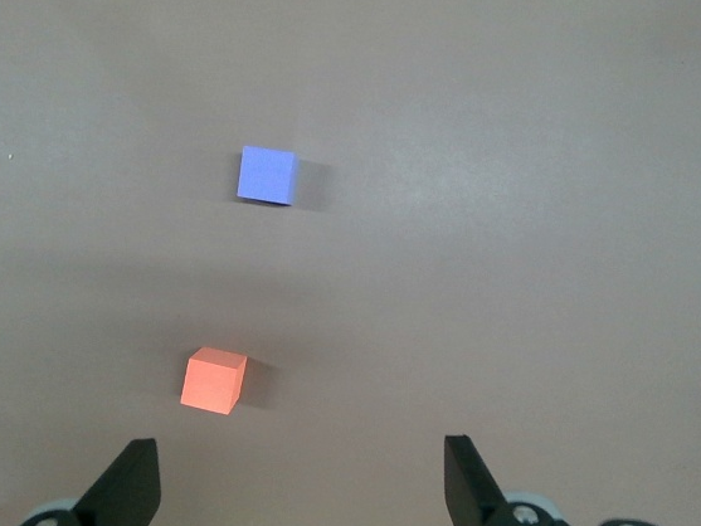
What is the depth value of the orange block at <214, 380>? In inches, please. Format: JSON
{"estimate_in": 23.3}
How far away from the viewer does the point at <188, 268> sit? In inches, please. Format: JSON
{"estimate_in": 25.0}
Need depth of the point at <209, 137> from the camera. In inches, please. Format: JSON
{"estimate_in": 24.3}
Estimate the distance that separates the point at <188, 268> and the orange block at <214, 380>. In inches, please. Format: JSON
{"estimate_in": 6.0}
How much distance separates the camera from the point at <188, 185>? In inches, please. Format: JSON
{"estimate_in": 24.6}
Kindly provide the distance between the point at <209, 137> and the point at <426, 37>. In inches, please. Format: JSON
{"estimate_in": 11.7}
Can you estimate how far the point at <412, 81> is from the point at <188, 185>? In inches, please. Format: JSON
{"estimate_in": 12.3}
